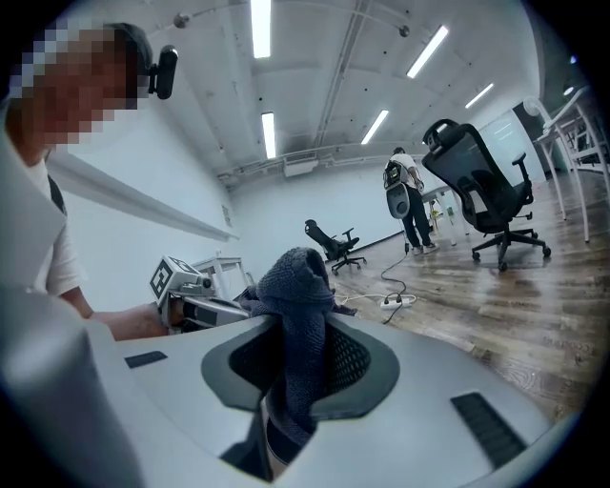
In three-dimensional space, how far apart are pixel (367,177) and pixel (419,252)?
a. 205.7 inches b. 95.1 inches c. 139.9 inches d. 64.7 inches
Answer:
c.
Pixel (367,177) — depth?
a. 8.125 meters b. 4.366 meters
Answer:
b.
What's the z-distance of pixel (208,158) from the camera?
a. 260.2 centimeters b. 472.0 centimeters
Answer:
a.
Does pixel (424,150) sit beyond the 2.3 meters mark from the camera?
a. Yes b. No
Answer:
a.
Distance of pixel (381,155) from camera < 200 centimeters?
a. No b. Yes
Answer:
a.
